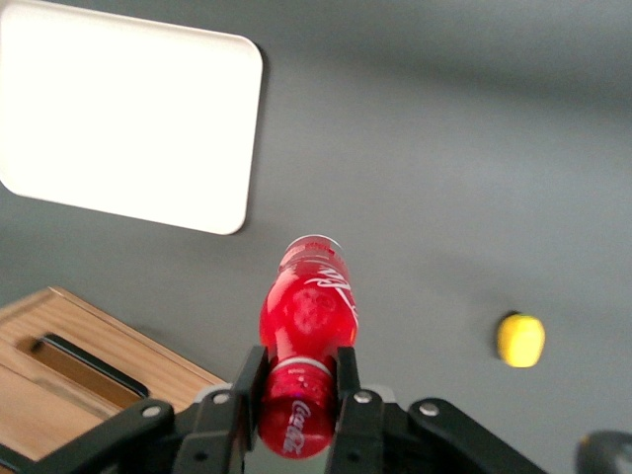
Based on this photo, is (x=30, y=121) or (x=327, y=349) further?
(x=30, y=121)

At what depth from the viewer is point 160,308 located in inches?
23.93

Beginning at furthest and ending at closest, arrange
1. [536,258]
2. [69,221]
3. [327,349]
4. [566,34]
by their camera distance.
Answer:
[69,221] → [536,258] → [566,34] → [327,349]

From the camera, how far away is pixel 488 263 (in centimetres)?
54.3

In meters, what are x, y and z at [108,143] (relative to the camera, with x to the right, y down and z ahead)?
(-0.305, -0.134, 0.540)

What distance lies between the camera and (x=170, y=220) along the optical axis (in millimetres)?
563

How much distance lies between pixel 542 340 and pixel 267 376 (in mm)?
566

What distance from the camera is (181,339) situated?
0.619 metres

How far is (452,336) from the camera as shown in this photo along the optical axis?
0.578 metres

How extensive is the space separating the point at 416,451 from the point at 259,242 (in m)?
0.483

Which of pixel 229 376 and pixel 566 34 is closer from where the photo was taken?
pixel 566 34

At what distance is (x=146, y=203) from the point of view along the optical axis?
559mm

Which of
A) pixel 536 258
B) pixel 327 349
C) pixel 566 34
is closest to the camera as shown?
pixel 327 349

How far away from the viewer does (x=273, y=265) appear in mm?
571

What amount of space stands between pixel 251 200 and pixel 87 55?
293 millimetres

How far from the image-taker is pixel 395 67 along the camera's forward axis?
484mm

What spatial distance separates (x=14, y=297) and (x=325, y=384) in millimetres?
715

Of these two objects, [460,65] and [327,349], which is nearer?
[327,349]

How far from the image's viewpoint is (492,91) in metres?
0.482

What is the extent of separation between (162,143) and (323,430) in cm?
50.8

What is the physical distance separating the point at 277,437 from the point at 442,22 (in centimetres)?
50.4

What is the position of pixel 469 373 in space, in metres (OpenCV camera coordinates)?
(0.233, 0.214, 0.593)

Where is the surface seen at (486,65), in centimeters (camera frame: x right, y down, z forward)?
(20.8, -21.6, 47.4)
